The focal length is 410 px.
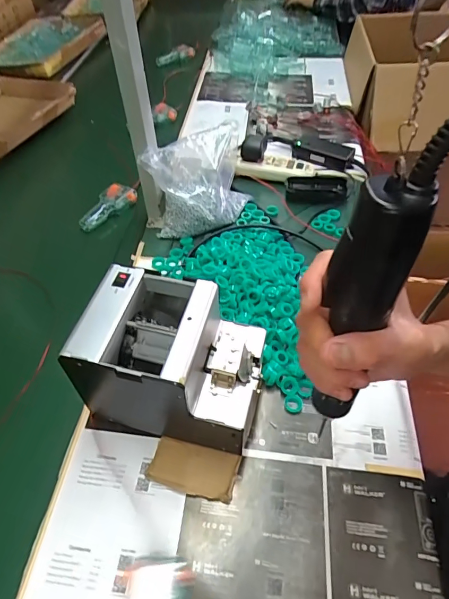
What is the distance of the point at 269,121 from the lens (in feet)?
3.005

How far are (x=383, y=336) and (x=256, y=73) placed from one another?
3.427 feet

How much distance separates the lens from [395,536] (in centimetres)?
41.4

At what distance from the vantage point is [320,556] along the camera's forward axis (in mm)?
403

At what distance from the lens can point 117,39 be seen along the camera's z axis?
1.648ft

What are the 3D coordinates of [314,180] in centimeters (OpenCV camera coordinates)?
(16.7, -21.9, 76.3)

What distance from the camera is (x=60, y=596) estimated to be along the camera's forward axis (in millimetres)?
379

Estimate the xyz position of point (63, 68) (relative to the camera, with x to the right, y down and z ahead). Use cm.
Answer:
(-45.6, -65.2, 115.2)

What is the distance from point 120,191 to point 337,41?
835 mm

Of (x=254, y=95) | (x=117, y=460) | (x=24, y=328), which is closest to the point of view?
(x=117, y=460)

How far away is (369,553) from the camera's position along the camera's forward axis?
1.330 feet

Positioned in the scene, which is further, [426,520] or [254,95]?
[254,95]

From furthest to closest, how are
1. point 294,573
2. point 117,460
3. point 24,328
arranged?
point 24,328 > point 117,460 > point 294,573

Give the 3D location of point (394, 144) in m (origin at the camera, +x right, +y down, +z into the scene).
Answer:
(0.399, -0.365, 0.977)

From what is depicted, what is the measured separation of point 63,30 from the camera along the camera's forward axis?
4.110 feet

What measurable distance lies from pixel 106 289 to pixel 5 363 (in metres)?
0.522

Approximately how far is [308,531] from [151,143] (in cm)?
54.7

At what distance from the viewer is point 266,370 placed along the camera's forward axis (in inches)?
20.23

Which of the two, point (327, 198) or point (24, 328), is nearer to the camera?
point (327, 198)

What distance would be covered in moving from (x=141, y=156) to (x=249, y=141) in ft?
0.793

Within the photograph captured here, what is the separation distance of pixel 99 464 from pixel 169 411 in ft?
0.325

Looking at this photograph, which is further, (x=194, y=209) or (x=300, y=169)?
(x=300, y=169)

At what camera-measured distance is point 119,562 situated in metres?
0.398
